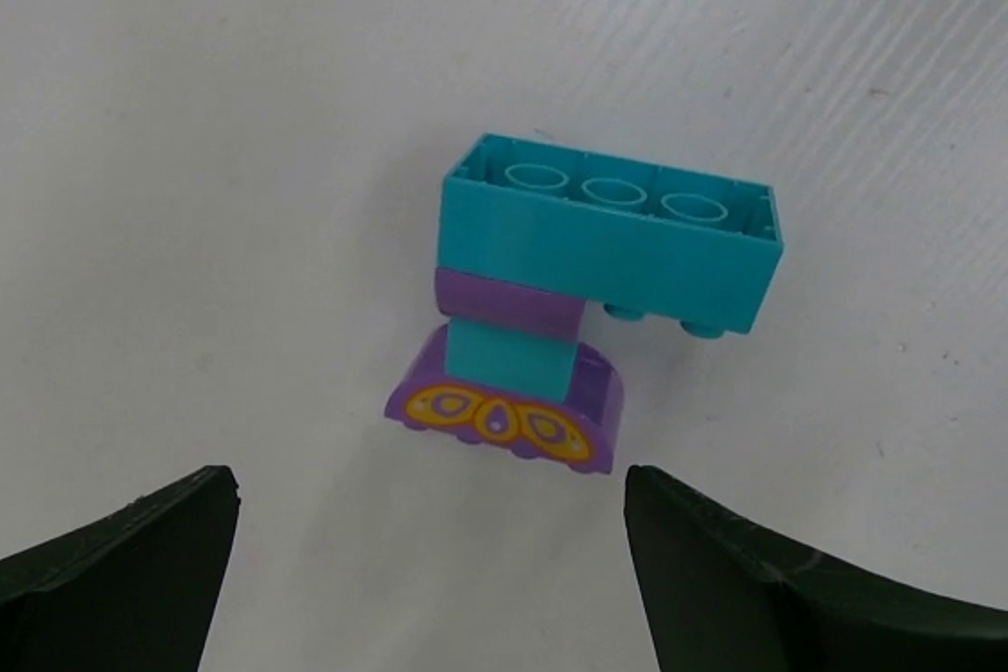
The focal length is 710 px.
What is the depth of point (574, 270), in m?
0.135
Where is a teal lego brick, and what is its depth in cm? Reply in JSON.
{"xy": [640, 238], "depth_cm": 12.7}
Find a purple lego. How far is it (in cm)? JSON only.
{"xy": [574, 432], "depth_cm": 17.5}
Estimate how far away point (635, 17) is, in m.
0.173
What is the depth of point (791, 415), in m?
0.195
